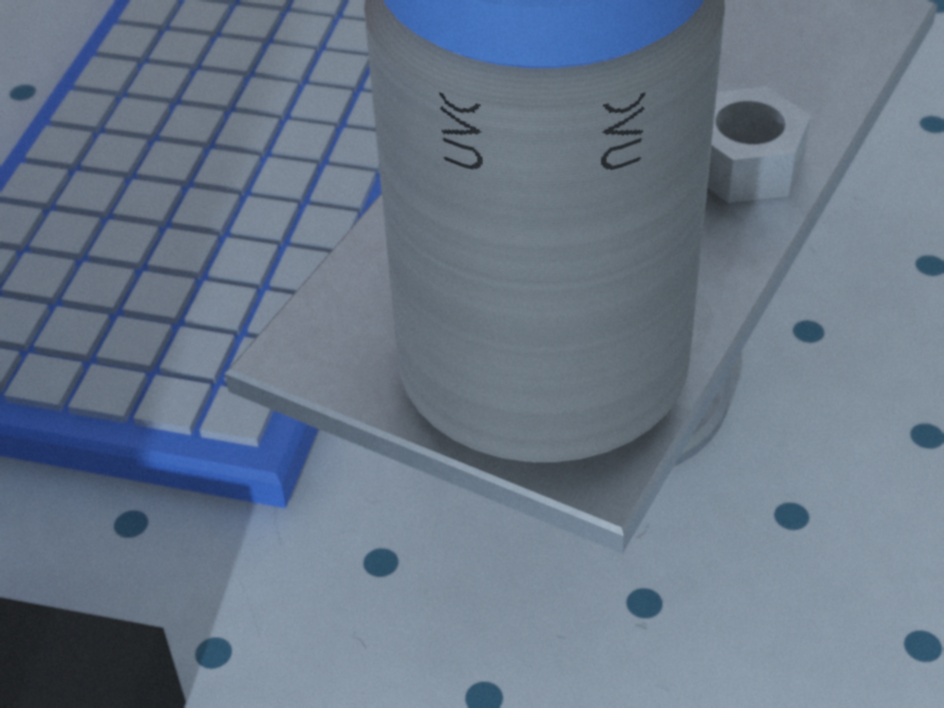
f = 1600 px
how far is it the surface at 359,113 to the surface at 168,703

approximately 21.6 cm

I'd like the distance from the camera to the surface at 733,194.

approximately 38.1 cm

how far is the surface at 846,575 from the surface at 108,662 in real life

approximately 18.4 cm

